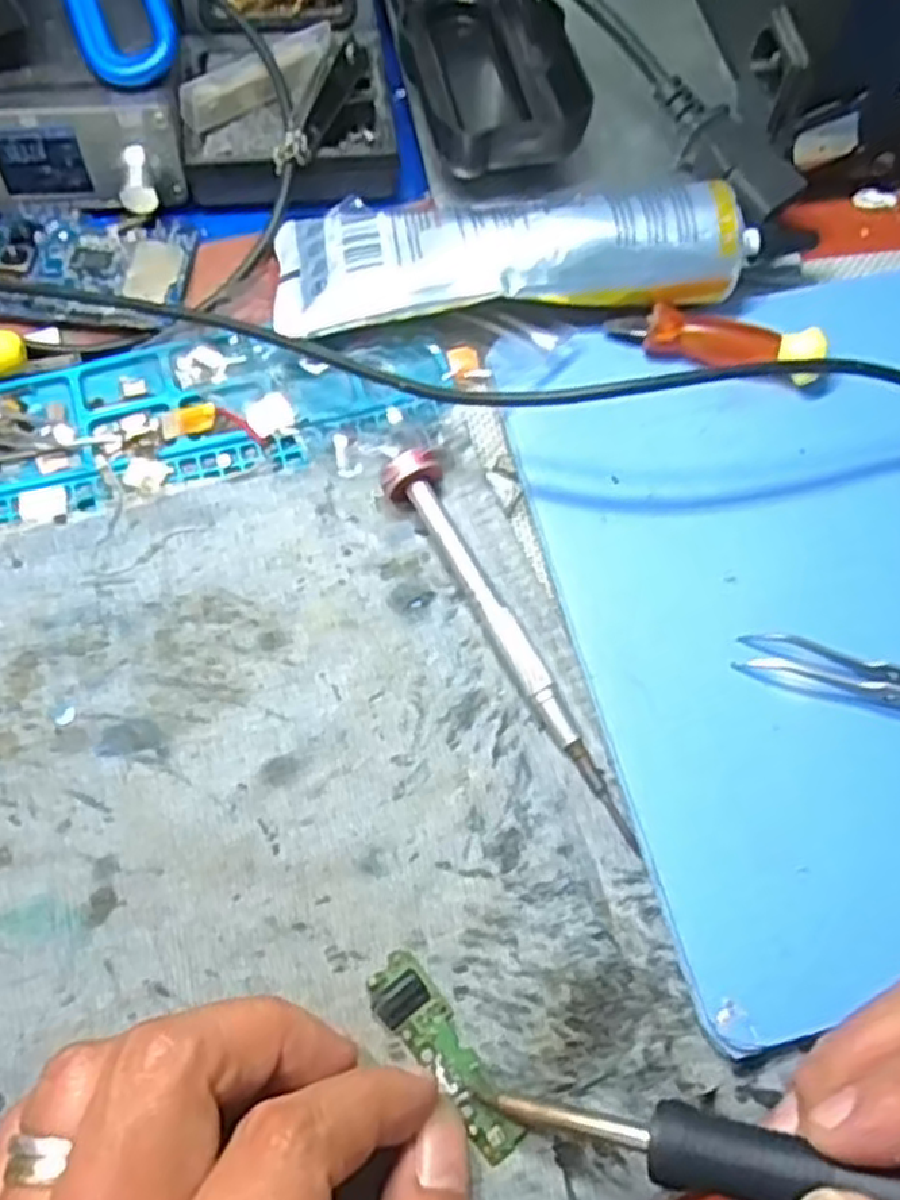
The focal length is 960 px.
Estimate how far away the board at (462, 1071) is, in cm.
22.2
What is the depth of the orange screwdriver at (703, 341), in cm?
29.5
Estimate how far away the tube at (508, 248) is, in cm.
29.6
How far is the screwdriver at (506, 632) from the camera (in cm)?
25.6
